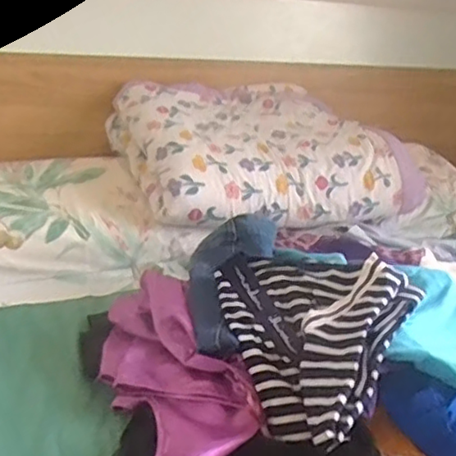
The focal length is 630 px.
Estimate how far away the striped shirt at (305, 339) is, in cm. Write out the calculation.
Endpoints: (217, 296), (424, 296)
True size ≈ 24.8 cm
Size in the image = 424 - 217 = 207 px
Depth = focal length * true size / size in the image = 630 * 24.8 / 207 = 75.5 cm
